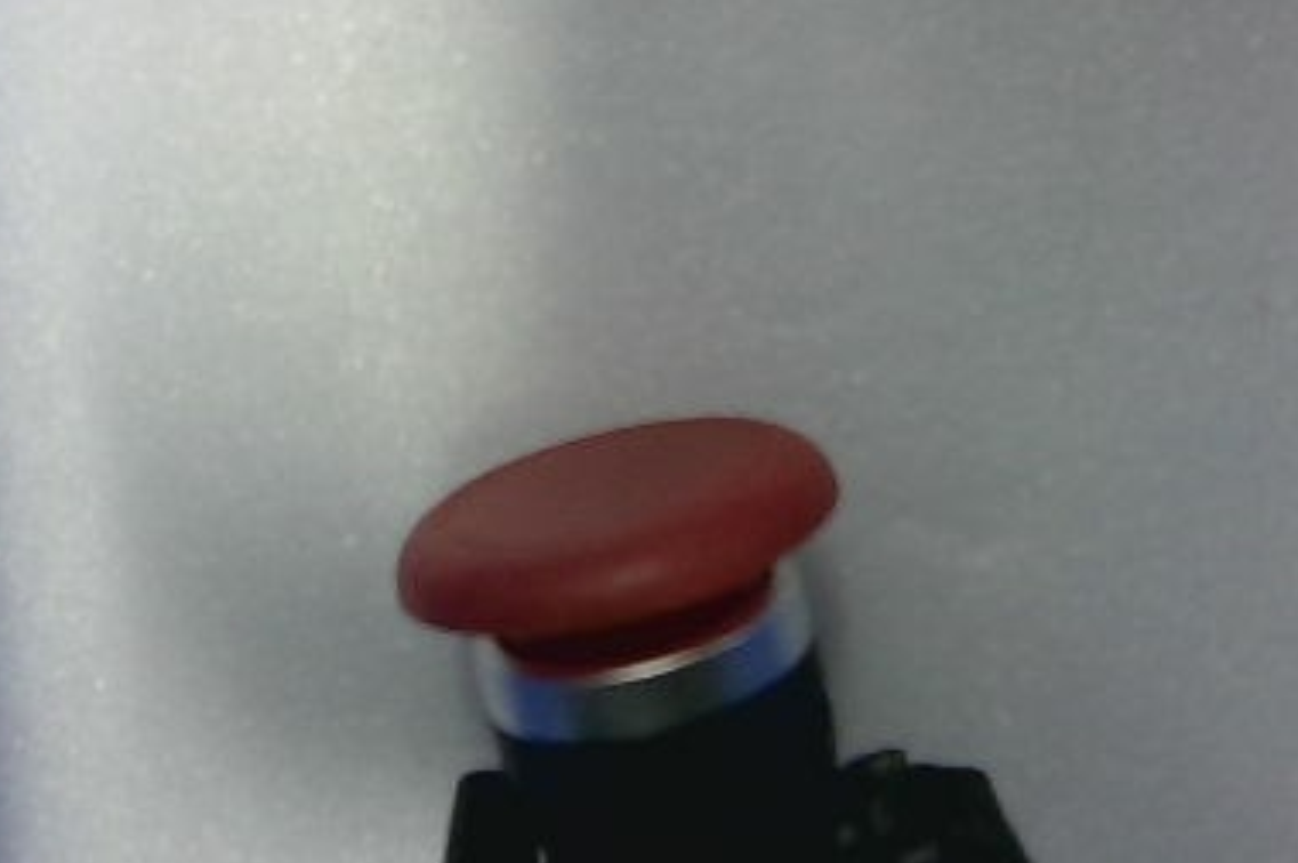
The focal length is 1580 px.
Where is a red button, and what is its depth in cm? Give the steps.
Position in the image: (601, 542)
Opposite edges: (402, 580), (831, 508)
Size in pixels = √((831 − 402)² + (580 − 508)²) = 435 px
Actual size ≈ 4.3 cm
Distance = focal length × actual size ÷ size in pixels = 1580 × 4.3 ÷ 435 = 15.6 cm
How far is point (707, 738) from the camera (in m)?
0.146
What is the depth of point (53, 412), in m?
0.168
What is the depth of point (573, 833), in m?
0.146
